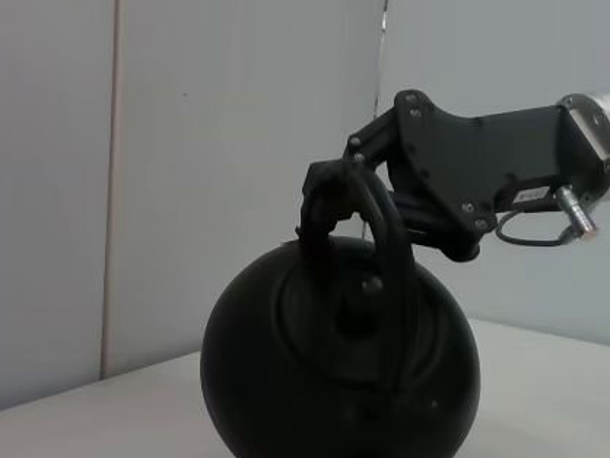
Query: What's the camera-distance offset of the spot at x=566, y=325 beyond the spot at x=260, y=32?
1) 13.8 cm
2) 7.2 cm
Result: 1)
Query: How far is the spot at x=155, y=289 from where the picture was taken?
1) 510.2 cm
2) 132.8 cm
3) 260.3 cm
4) 67.8 cm
Result: 4)
Query: Does the camera see the spot at x=253, y=202 at a greater distance than the spot at x=549, y=447?
1) No
2) Yes
Result: 2)
Query: Find out if the spot at x=308, y=366 is farther than 90 cm from the camera
1) No
2) Yes
Result: 1)
Query: depth from camera for the spot at x=566, y=433
1) 60.4 cm
2) 39.4 cm
Result: 1)
Query: Measure the spot at x=260, y=32 to the spot at x=308, y=366, straight line.
1) 92.7 cm
2) 45.3 cm
Result: 2)
Query: Let me check the distance from the spot at x=253, y=202 to the spot at x=549, y=447.
1) 32.7 cm
2) 7.4 cm
3) 15.6 cm
Result: 1)
